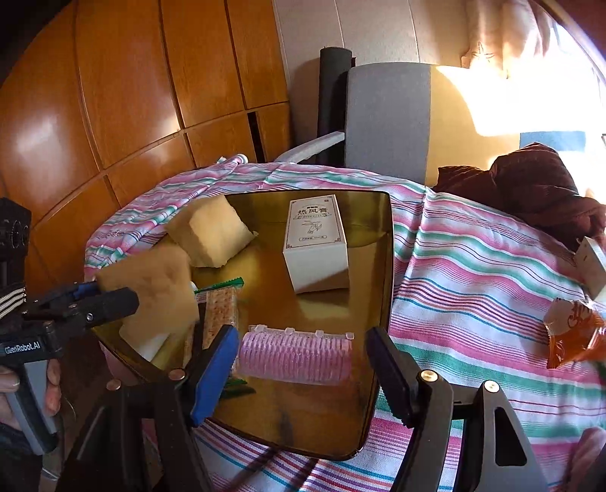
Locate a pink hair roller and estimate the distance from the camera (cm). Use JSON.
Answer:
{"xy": [294, 356], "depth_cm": 11.2}

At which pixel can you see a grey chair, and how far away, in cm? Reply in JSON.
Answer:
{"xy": [386, 117], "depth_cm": 72.5}

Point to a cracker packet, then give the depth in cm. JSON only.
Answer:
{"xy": [220, 314], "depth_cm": 18.0}

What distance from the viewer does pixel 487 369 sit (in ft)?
0.417

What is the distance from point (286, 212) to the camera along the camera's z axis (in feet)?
1.006

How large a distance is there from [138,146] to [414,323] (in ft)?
3.059

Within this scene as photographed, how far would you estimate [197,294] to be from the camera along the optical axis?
20.2 centimetres

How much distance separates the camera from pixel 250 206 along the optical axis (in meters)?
0.319

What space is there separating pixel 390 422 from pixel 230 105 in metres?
1.188

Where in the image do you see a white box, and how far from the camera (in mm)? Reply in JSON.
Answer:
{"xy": [316, 242], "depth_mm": 176}

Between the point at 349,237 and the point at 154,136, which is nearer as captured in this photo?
the point at 349,237

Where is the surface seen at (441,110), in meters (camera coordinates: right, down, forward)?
(0.501, -0.557, 0.583)

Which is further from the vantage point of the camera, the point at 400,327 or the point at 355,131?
the point at 355,131

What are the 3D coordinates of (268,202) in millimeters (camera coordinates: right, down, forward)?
(-46, -87, 307)

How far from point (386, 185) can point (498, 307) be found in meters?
0.258

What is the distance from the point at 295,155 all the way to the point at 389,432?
72.1cm

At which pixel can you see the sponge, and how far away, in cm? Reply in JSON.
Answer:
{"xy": [155, 291], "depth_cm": 14.5}

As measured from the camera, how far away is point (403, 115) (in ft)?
2.230

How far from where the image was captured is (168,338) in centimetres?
18.8

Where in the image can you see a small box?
(593,265)

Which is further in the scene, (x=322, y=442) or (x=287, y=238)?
(x=287, y=238)

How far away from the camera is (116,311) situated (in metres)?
0.102

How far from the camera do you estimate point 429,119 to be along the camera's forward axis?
2.060ft
